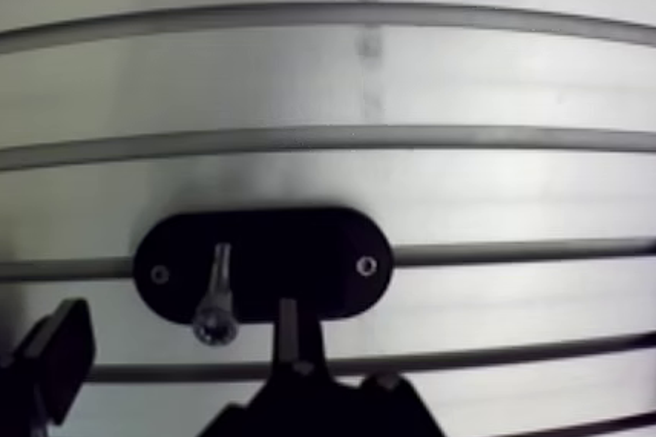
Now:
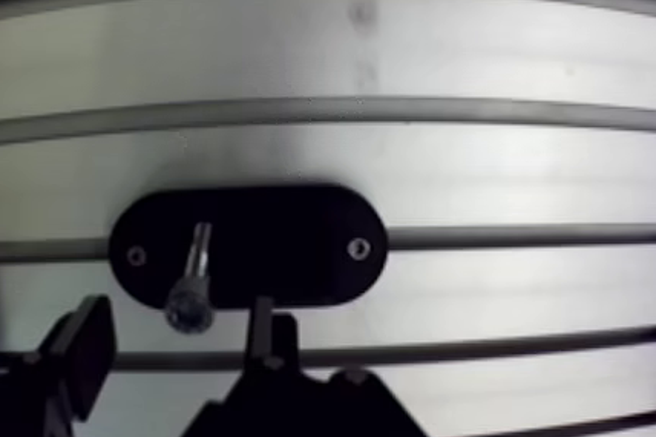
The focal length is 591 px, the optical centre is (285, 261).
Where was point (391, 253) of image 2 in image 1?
[396, 269]
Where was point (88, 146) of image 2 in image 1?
[111, 171]
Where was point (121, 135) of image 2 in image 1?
[144, 161]
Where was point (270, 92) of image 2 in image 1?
[283, 122]
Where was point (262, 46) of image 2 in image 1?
[276, 78]
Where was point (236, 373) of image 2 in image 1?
[258, 381]
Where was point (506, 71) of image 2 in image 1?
[501, 99]
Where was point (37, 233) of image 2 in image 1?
[62, 253]
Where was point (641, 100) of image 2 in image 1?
[628, 122]
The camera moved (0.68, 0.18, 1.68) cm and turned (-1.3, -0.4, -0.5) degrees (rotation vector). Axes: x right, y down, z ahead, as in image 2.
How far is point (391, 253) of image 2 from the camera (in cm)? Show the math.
Match in image 1: (396, 269)
Lens distortion: small
Without the rotation = (396, 269) rotated by (1.3, 0.4, 0.5) degrees = (400, 257)
Parallax in x = 400 − 391 = 9 px, too small to triangulate
Depth ≈ 22.7 cm
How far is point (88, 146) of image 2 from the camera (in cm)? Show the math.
Match in image 1: (111, 171)
Lens distortion: too large to triangulate
Depth ≈ 21.2 cm
